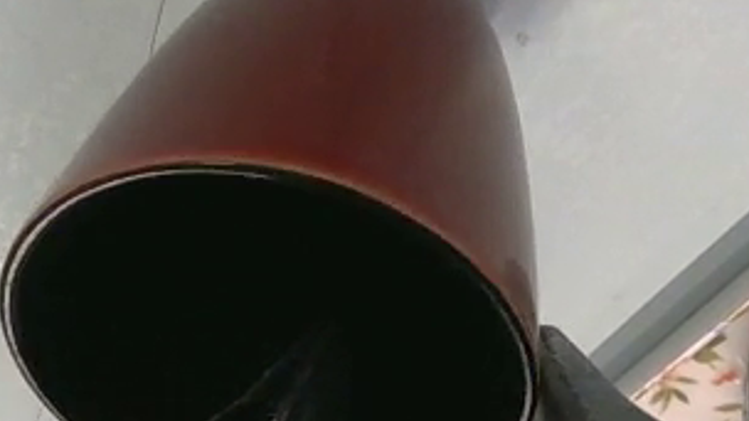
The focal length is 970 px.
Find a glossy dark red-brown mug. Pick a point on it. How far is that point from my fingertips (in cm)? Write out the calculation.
Where the fingertips would meet: at (434, 339), depth ≈ 14.9 cm
Glossy dark red-brown mug: at (309, 161), depth ≈ 10.2 cm
Ahead = object depth - fingertip depth = 10.2 - 14.9 = -4.7 cm
Right of the fingertips ≈ -1.3 cm
Down from the fingertips ≈ -2.4 cm
Distance = sqrt(ahead^2 + right^2 + down^2) = sqrt((-4.7)^2 + (-1.3)^2 + (-2.4)^2) = 5.4 cm
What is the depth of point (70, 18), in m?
0.185
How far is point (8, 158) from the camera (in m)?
0.208
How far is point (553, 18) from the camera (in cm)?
18.3
